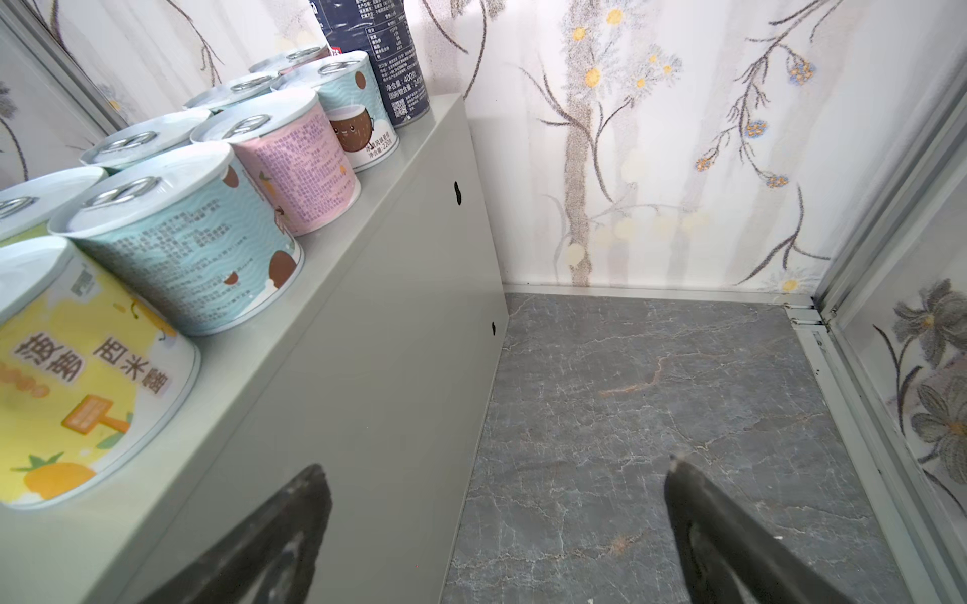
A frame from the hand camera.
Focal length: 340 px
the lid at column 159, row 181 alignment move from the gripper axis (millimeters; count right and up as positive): -158, 58
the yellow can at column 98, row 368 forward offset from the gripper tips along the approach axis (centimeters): 4
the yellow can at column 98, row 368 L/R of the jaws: left
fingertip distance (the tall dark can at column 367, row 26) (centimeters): 32
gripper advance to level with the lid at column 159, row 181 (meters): 0.11
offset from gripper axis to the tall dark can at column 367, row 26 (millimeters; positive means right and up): -98, 140
